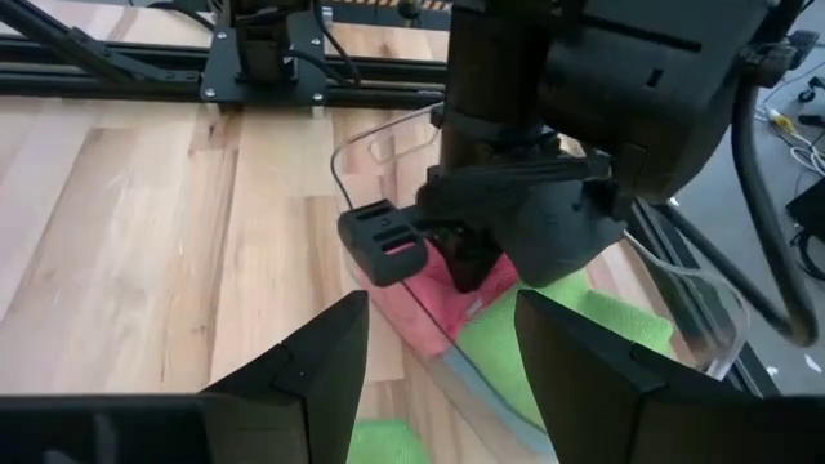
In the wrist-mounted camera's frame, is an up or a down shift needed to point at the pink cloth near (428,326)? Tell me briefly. Down, toward the pink cloth.
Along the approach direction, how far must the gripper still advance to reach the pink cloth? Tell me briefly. 0.185 metres along the approach axis.
